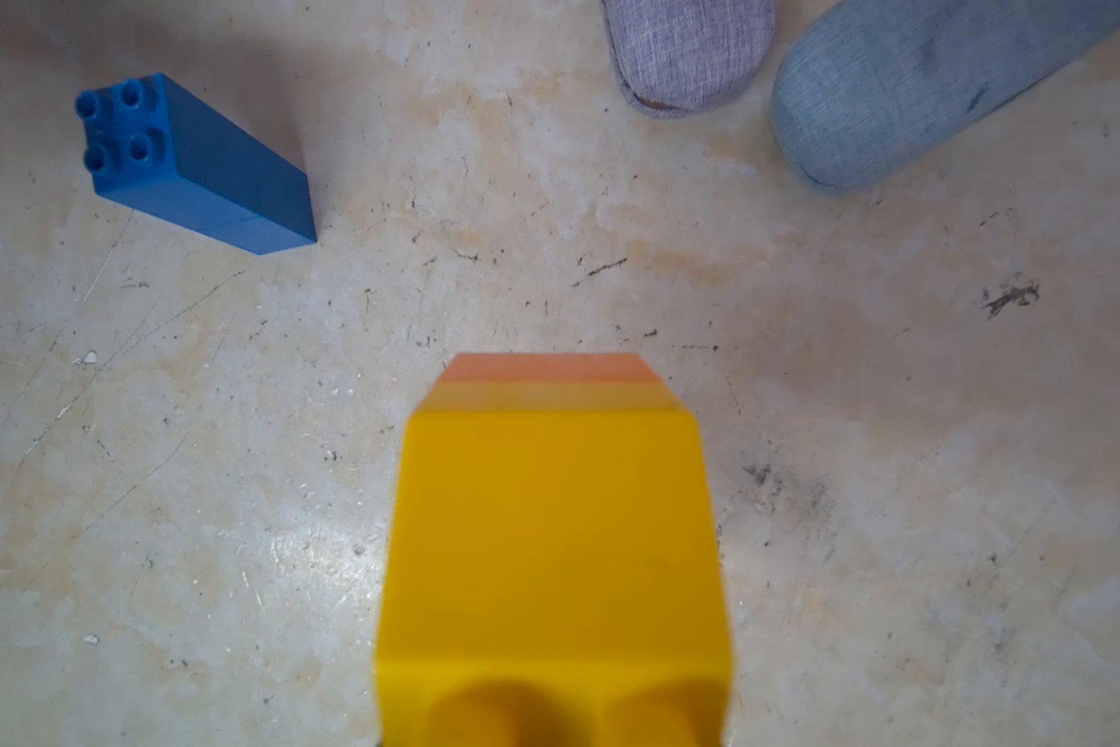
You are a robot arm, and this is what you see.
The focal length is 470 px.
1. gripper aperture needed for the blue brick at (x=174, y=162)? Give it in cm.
4.3 centimetres.
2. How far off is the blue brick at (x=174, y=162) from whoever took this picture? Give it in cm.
15.3 centimetres.
